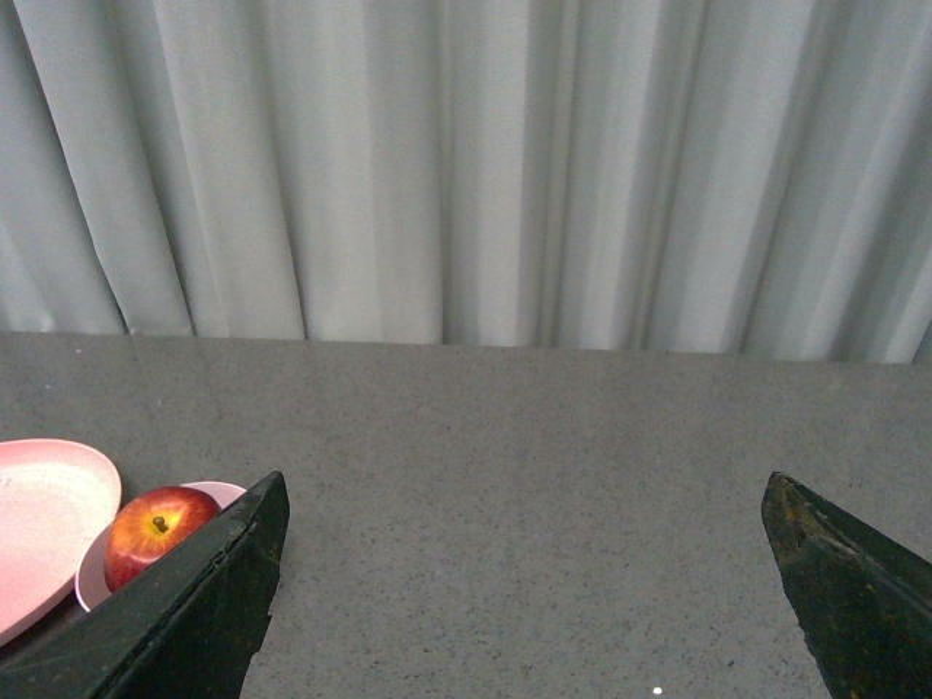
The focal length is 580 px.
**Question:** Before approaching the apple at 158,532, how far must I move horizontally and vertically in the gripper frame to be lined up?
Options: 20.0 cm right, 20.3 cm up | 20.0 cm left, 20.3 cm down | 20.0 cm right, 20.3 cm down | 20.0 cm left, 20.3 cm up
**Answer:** 20.0 cm left, 20.3 cm down

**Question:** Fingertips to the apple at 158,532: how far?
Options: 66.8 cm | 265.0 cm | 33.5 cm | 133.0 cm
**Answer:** 33.5 cm

